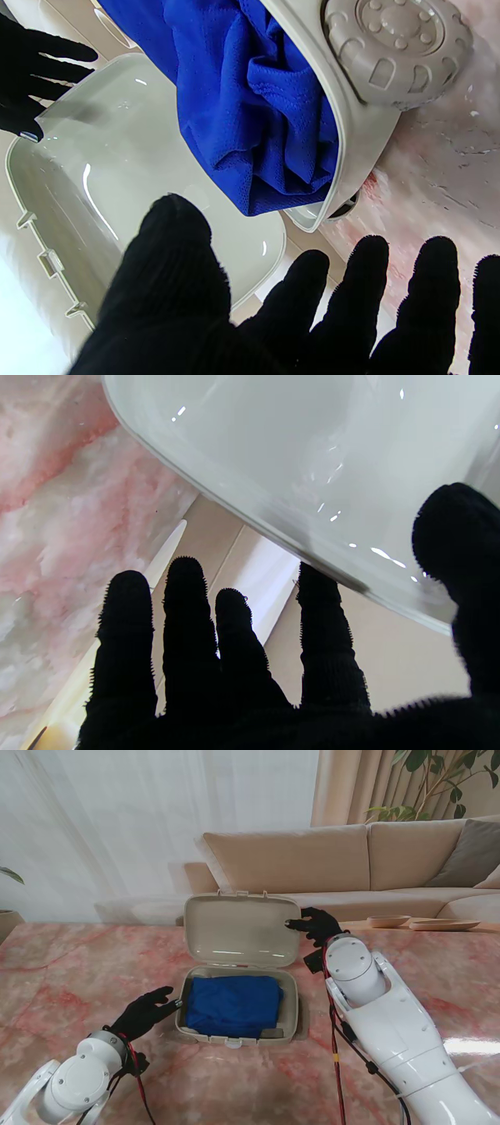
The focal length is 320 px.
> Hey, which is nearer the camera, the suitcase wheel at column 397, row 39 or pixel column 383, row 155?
suitcase wheel at column 397, row 39
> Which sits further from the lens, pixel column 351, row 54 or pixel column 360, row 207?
pixel column 360, row 207
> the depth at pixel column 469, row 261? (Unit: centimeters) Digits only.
20.2
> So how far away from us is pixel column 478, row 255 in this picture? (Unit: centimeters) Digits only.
19.0
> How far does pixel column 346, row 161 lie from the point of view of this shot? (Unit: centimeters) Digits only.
13.5
